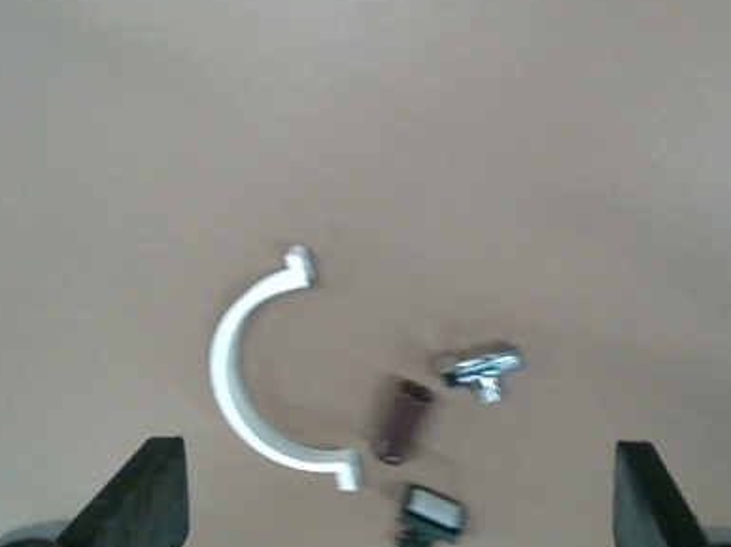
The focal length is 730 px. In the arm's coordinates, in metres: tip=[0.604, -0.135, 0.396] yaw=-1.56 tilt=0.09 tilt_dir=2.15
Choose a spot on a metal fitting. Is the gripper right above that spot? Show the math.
Metal fitting: pixel (480, 368)
Where the gripper would land: (472, 216)
Error right in the picture ≈ 0.005 m
Error up in the picture ≈ -0.115 m
Picture right, in the arm's axes = (cos(yaw), sin(yaw)) = (cos(-1.56), sin(-1.56)) = (0.011, -1.000)
Picture up, in the arm's axes = (-sin(yaw), cos(yaw)) = (1.000, 0.011)
Move = error right × picture right + error up × picture up = 0.005 × (0.011, -1.000) + (-0.115) × (1.000, 0.011) = (-0.115, -0.006) m
Goal = tip + move = (0.604, -0.135) + (-0.115, -0.006) = (0.489, -0.141) m
Distance to move = √((-0.115)² + (-0.006)²) = 0.115 m
Lined up (within 0.02 m)? 0.115 ≥ 0.02, so no
